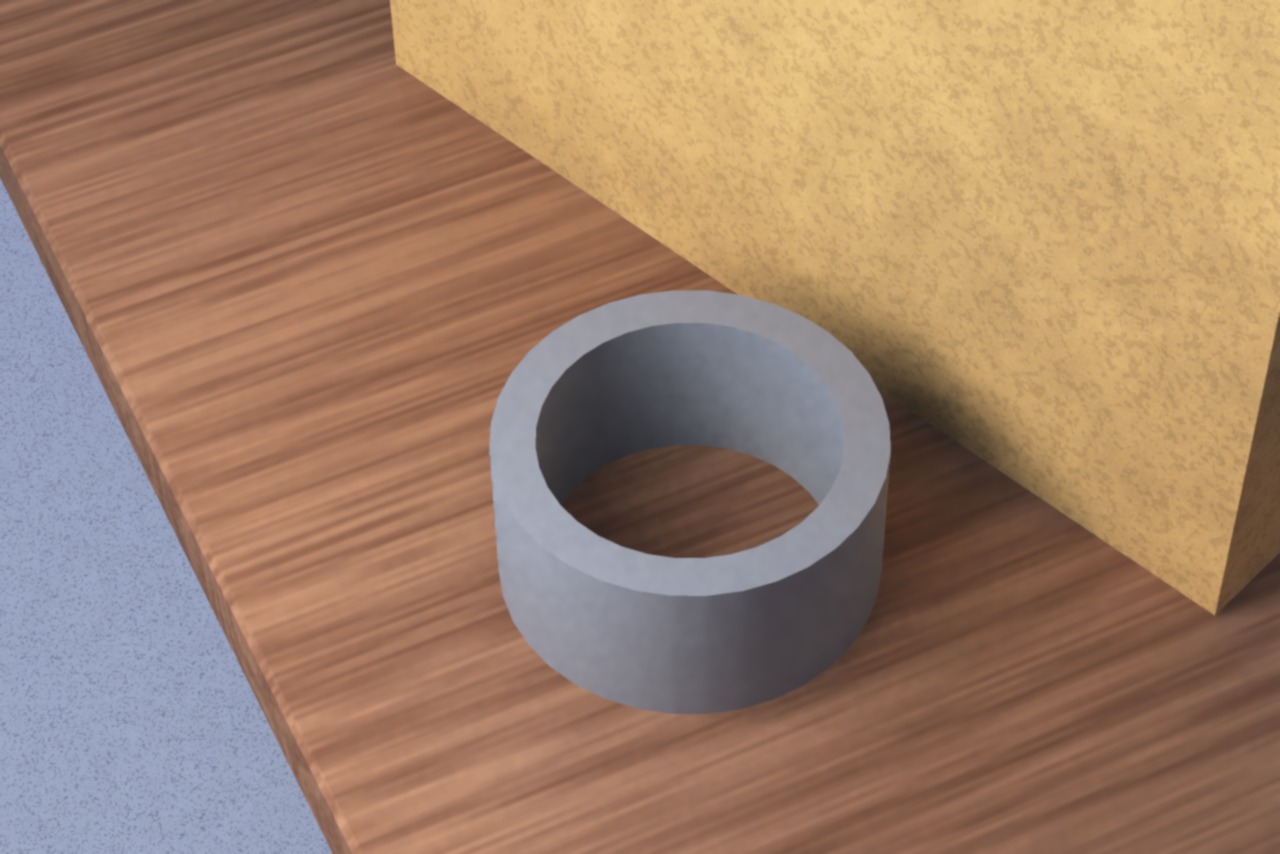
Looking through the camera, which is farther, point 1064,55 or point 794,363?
point 794,363

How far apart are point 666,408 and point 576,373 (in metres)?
0.038

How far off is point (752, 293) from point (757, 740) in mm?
146

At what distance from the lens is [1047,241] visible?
744mm

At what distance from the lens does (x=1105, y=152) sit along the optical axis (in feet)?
2.327

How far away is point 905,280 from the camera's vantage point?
2.612 ft

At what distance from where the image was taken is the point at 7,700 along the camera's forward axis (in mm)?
1512

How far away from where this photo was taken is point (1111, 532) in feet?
2.610

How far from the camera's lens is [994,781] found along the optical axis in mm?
752

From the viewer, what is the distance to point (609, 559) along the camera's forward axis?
73.7 centimetres

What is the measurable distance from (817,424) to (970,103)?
99 millimetres

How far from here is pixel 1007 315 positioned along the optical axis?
2.537ft

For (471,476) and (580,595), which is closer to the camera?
(580,595)

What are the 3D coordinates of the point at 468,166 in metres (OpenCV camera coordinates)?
(-0.049, -0.075, 0.892)

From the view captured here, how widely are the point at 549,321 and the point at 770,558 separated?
0.465ft

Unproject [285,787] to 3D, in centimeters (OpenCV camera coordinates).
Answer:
(-16.9, 17.2, 147.7)

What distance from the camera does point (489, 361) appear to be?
2.766 feet

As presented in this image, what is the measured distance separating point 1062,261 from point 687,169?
0.133 metres

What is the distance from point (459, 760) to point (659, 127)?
187 millimetres

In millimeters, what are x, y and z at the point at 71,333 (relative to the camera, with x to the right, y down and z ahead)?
(-306, -50, 1669)

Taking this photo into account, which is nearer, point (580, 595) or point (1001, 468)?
point (580, 595)
